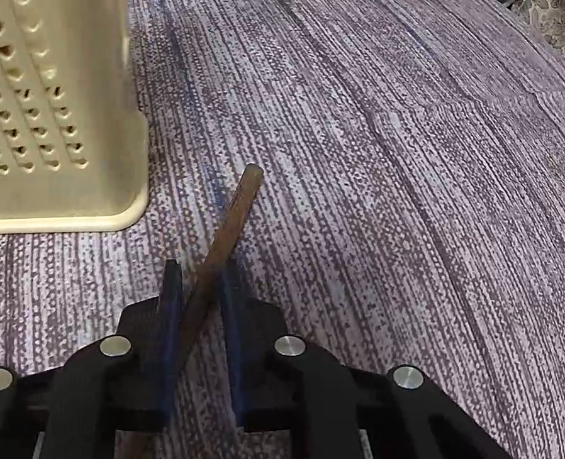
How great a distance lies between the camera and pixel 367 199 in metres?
0.160

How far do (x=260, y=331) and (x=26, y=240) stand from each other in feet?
0.320

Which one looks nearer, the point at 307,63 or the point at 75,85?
the point at 75,85

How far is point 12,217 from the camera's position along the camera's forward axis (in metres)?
0.119

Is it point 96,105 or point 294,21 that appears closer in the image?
point 96,105

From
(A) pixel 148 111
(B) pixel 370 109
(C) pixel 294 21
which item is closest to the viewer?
(A) pixel 148 111

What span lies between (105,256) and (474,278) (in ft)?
0.481

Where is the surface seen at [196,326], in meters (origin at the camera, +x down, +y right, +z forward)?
(0.032, -0.027, 0.122)

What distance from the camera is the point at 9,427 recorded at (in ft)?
0.170

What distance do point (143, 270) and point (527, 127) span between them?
0.238 m

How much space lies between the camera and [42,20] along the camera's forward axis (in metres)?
0.058

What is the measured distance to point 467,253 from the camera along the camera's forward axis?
15.6 cm

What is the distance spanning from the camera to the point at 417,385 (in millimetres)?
75

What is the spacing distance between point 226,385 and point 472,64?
0.828 feet

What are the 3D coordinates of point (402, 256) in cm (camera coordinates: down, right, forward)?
(1.2, 4.8, 14.8)

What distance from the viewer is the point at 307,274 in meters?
0.139

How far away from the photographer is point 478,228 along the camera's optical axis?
0.163 m

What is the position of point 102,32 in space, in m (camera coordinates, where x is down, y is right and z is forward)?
(-0.044, -0.039, 0.071)

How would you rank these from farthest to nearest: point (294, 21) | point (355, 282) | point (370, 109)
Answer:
point (294, 21) → point (370, 109) → point (355, 282)

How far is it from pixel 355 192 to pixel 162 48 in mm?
130

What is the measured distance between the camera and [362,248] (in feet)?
0.486

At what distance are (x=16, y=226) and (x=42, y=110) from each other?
0.064 m
